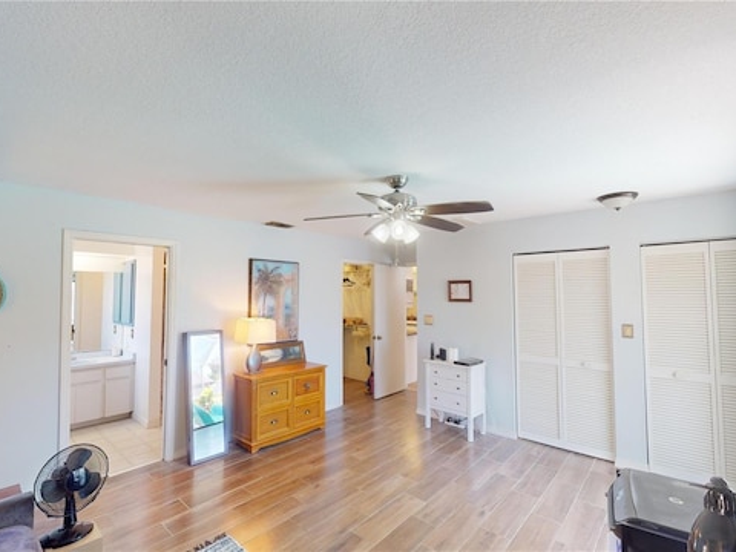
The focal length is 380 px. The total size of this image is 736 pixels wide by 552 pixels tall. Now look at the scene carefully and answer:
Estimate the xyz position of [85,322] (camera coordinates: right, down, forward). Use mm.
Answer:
(-3730, 615, 4900)

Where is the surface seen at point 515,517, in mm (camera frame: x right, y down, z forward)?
(998, 1638, 2603)

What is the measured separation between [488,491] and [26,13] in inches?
141

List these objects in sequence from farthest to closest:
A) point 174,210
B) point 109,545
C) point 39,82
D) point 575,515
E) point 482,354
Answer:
point 482,354, point 174,210, point 575,515, point 109,545, point 39,82

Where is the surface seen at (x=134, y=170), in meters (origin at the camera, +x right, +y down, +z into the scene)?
(-1.51, -0.67, 2.40)

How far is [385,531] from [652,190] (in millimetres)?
3104

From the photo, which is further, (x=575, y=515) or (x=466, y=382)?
(x=466, y=382)

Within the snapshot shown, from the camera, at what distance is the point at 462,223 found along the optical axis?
164 inches

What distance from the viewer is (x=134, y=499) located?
2.74 metres

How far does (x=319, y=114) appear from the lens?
1667 millimetres

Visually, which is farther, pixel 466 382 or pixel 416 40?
pixel 466 382

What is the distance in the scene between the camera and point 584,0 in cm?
105

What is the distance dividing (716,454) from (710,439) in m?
0.11

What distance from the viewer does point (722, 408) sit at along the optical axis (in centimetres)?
300

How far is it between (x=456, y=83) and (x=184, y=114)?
1165 millimetres

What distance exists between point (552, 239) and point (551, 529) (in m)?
2.49

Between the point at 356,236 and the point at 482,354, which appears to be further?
the point at 356,236

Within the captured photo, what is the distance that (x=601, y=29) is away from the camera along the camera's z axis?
1.16 metres

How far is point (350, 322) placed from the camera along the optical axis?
21.9 ft

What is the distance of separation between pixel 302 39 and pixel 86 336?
17.5ft

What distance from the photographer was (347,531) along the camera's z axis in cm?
241

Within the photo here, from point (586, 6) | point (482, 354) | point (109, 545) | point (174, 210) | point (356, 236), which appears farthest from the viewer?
point (356, 236)

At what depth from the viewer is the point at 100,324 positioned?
5.05 meters
